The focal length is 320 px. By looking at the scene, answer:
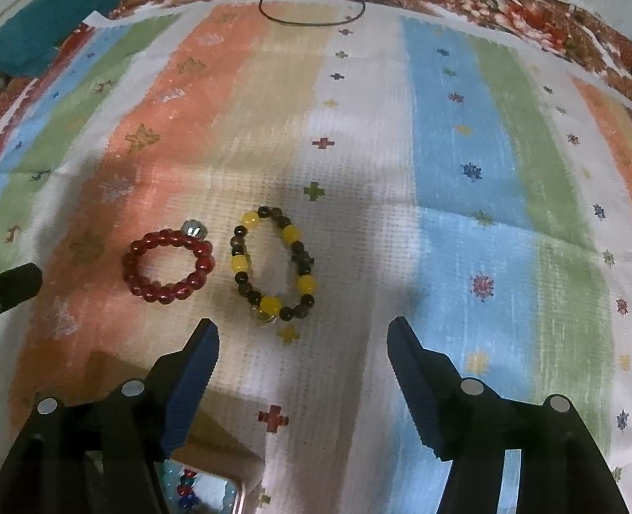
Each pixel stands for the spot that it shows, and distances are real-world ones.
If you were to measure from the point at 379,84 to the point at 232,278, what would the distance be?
0.261 meters

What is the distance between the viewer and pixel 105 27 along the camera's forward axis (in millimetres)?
432

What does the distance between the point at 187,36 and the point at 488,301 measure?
0.512 m

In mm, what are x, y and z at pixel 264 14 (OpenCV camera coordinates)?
(-79, -378, 389)

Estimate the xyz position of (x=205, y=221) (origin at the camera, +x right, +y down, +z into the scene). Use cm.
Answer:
(-8.8, -2.8, 24.4)

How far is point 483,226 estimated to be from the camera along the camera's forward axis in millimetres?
240

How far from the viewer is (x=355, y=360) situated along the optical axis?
7.92 inches

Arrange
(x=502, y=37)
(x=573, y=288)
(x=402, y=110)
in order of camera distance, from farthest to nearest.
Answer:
(x=502, y=37) > (x=402, y=110) > (x=573, y=288)

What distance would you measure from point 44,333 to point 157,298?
118mm

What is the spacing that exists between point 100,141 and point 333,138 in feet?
0.847

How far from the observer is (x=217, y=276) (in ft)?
0.745

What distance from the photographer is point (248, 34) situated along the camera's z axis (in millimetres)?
363

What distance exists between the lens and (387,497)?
158 millimetres

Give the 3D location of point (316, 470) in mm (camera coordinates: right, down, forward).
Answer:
(1, 136, 170)

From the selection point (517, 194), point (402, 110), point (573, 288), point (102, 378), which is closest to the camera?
point (102, 378)

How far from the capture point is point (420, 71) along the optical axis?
0.331 m

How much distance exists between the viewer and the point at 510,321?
21.0 centimetres

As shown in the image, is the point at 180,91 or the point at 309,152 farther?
the point at 180,91

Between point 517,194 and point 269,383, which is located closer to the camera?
point 269,383

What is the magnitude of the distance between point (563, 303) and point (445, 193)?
0.147 metres

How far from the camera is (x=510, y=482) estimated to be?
157 mm

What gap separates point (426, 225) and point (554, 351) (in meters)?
0.155

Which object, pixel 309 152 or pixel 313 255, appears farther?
pixel 309 152
